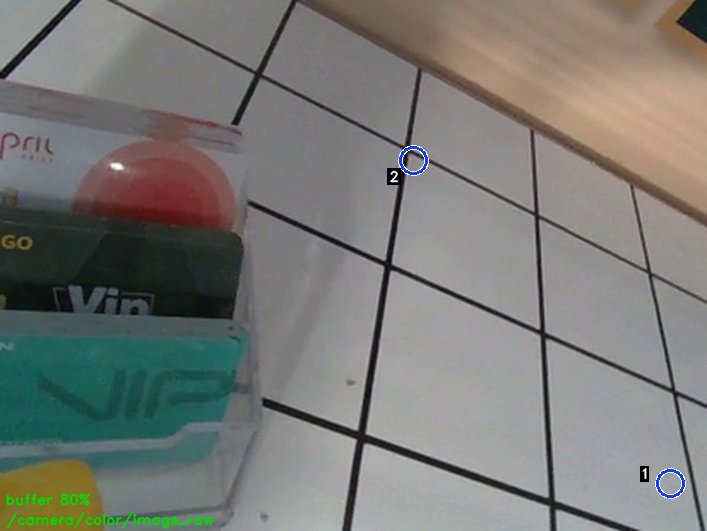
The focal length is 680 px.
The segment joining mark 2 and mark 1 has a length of 237 mm.
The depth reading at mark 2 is 420 mm.
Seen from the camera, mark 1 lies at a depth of 350 mm.
